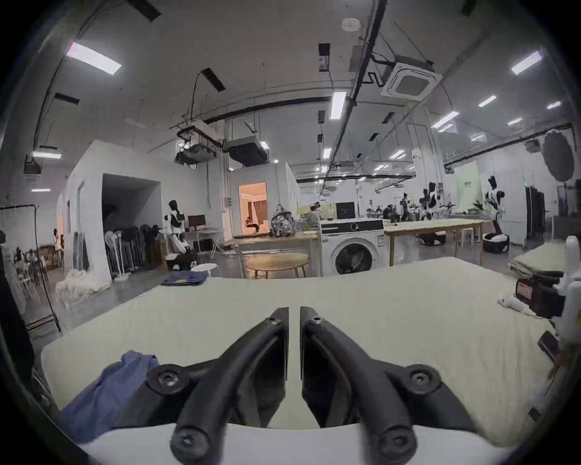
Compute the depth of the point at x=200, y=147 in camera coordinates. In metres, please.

4.632 m

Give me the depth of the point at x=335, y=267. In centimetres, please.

150.9 cm

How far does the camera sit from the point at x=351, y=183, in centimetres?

808.5 cm

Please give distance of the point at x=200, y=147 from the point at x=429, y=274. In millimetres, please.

6118 mm

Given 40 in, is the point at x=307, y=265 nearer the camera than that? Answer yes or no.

No

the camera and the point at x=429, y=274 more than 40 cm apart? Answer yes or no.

Yes

